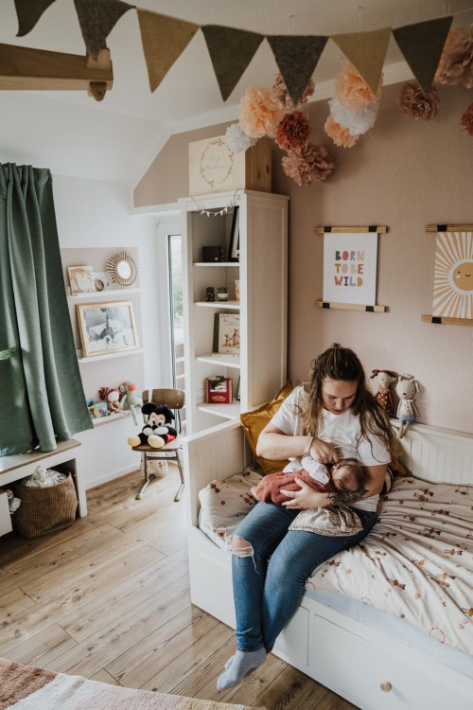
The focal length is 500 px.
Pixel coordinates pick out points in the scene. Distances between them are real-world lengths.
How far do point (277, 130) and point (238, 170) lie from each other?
11.3 inches

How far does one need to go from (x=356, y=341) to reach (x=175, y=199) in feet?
5.32

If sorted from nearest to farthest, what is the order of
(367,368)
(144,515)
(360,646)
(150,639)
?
(360,646), (150,639), (367,368), (144,515)

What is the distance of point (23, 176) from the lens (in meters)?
2.94

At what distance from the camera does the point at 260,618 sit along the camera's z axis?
1896mm

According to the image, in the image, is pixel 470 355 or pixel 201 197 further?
pixel 201 197

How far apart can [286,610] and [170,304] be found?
259cm

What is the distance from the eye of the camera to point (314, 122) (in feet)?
8.59

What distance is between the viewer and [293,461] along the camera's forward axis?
218cm

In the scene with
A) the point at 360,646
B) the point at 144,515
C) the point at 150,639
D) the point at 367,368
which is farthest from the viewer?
the point at 144,515

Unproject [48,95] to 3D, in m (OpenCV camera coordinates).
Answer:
(-1.00, -1.39, 2.68)

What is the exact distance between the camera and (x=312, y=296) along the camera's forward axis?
278 centimetres

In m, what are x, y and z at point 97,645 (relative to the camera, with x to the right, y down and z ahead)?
(-0.60, 1.26, 2.18)

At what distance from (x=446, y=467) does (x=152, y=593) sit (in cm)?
155

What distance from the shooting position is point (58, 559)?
110 inches

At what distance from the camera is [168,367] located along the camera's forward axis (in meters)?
4.09

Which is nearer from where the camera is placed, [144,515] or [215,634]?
[215,634]

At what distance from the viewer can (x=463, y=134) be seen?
2.12 meters

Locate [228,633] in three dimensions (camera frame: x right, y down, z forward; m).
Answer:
(-0.04, 1.23, 2.21)

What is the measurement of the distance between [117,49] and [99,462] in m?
2.61

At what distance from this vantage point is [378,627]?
171 centimetres

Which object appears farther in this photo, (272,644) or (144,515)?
(144,515)

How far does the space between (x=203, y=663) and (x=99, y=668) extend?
1.39 feet
